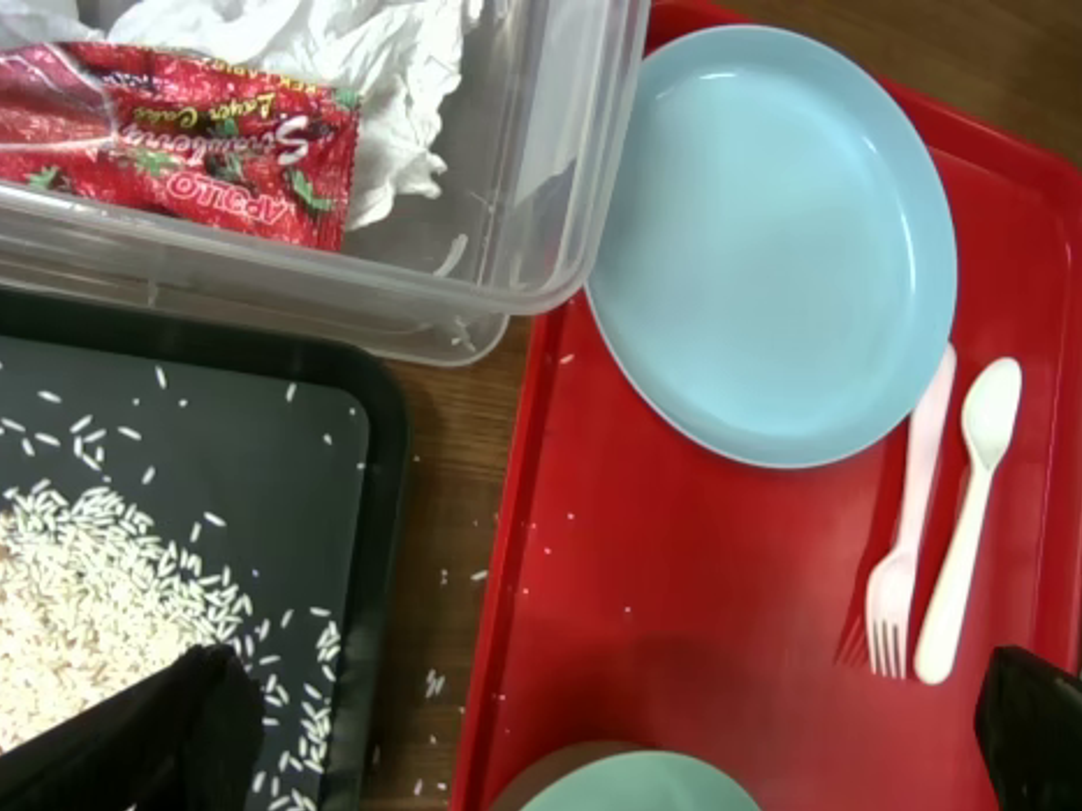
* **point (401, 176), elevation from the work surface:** 2.7 cm
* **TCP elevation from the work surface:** 19.0 cm
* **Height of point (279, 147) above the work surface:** 3.9 cm
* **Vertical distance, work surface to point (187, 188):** 2.6 cm
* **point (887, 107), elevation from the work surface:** 2.2 cm
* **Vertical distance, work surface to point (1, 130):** 2.9 cm
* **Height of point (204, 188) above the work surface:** 2.6 cm
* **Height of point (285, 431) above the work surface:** 0.0 cm
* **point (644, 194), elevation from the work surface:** 0.0 cm
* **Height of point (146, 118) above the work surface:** 3.7 cm
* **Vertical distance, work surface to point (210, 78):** 4.7 cm
